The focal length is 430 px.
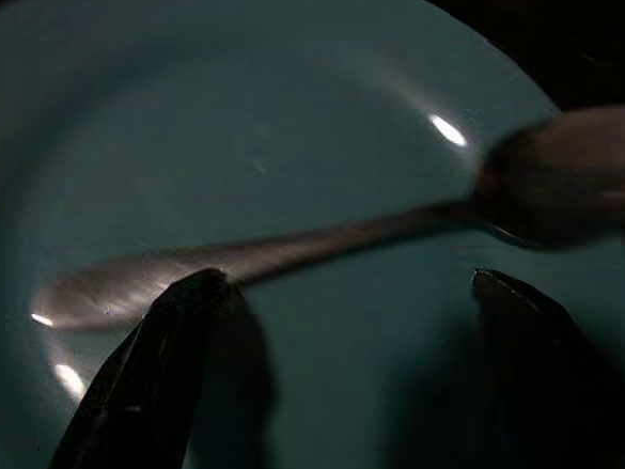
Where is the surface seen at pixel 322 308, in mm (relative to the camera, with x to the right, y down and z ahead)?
(2, 19, 111)

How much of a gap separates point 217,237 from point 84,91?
0.058m

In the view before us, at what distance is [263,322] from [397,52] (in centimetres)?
10.0

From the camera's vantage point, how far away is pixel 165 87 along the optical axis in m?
0.131

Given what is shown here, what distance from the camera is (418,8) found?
146mm

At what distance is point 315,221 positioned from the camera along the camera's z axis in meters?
0.126

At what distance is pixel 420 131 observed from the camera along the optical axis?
14.4cm

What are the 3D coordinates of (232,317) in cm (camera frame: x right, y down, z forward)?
(-2.0, 2.1, 10.7)

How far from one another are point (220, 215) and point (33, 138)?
5.4cm

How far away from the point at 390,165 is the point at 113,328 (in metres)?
0.092

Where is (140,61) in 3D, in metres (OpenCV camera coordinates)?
(-0.052, -0.053, 0.129)

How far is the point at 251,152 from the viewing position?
130 millimetres

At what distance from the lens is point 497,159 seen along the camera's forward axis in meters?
0.134

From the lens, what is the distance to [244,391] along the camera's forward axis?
4.10 inches

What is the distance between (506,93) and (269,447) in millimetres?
127

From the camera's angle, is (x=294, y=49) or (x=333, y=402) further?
(x=294, y=49)

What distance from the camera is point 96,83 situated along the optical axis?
125 millimetres

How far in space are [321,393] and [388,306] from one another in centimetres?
2.8

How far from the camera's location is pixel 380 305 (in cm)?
11.4
